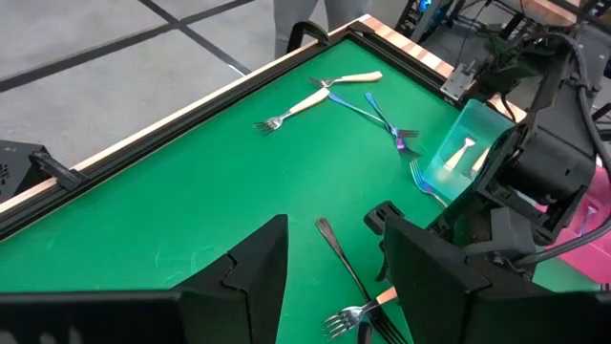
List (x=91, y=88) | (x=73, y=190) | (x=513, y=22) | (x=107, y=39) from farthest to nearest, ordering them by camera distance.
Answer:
1. (x=513, y=22)
2. (x=107, y=39)
3. (x=91, y=88)
4. (x=73, y=190)

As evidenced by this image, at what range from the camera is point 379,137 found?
0.623m

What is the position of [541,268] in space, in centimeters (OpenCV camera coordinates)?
(40.7, 16.4, 53.5)

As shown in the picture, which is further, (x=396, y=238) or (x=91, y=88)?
(x=91, y=88)

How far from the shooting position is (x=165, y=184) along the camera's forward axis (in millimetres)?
445

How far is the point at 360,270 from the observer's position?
0.447m

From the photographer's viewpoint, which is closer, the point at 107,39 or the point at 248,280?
the point at 248,280

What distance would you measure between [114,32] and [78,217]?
1932mm

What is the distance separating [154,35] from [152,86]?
47.3cm

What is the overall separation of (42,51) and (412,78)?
6.286 ft

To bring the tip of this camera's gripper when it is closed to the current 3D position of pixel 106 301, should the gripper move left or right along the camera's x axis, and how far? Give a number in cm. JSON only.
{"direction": "left", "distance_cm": 3.3}

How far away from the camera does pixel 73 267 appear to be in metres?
0.357

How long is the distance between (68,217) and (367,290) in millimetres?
403

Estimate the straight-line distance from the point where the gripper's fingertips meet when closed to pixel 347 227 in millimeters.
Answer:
383

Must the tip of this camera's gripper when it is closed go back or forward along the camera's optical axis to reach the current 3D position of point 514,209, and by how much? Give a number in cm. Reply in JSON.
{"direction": "forward", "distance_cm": 16.8}

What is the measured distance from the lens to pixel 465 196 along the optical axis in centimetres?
32.7

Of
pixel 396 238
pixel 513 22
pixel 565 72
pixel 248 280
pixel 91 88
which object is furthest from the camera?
pixel 513 22

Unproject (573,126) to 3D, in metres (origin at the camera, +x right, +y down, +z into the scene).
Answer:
(0.255, -0.047, 0.295)

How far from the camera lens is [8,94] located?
56.10 inches

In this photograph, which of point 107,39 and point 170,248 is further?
point 107,39

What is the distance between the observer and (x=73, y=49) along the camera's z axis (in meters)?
1.682

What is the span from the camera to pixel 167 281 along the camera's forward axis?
375 millimetres

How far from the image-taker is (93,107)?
1496 millimetres

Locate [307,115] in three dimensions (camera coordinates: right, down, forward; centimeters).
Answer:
(-0.2, -11.7, 60.7)

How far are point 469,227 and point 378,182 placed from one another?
0.274m

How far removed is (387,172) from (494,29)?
291.9 centimetres

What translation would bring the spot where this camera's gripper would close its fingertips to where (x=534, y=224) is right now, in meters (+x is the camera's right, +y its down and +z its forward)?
(0.193, 0.025, 0.166)
